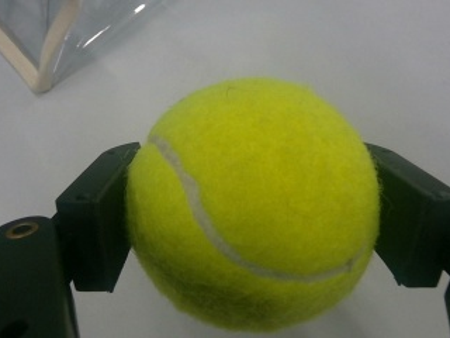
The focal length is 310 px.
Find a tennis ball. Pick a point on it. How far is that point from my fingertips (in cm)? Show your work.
Where the fingertips would meet: at (247, 186), depth: about 11.2 cm
Tennis ball: at (253, 188), depth: about 6.5 cm
Forward = object depth - fingertip depth = 6.5 - 11.2 = -4.7 cm
Right of the fingertips: about -0.2 cm
Down from the fingertips: about -0.2 cm
Total distance = sqrt(forward^2 + right^2 + down^2) = sqrt((-4.7)^2 + (-0.2)^2 + (-0.2)^2) = 4.7 cm
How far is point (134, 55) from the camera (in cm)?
20.1
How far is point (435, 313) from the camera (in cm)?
13.3
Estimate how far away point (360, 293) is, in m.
0.139
